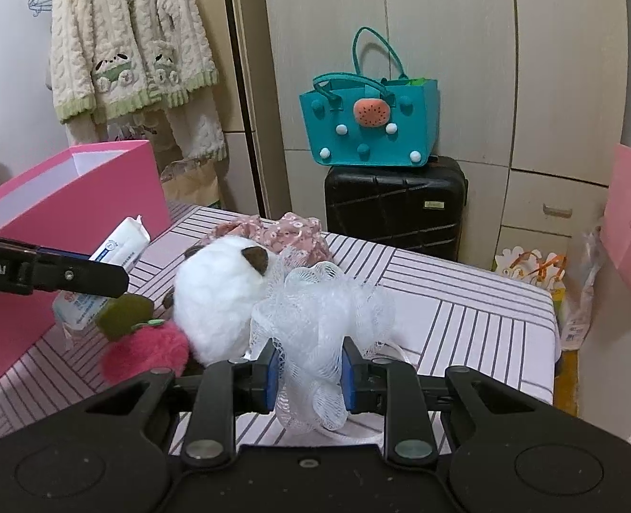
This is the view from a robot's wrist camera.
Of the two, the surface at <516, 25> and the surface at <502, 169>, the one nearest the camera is the surface at <516, 25>.
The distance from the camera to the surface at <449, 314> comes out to twenty-five centimetres.
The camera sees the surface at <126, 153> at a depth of thirty-two centimetres.
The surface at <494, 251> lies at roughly one hundred four centimetres from the camera.
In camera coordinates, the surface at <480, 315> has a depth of twenty-five centimetres.
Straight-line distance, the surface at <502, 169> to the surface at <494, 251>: twenty-eight centimetres.
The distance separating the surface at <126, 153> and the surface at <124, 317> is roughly eighteen centimetres.
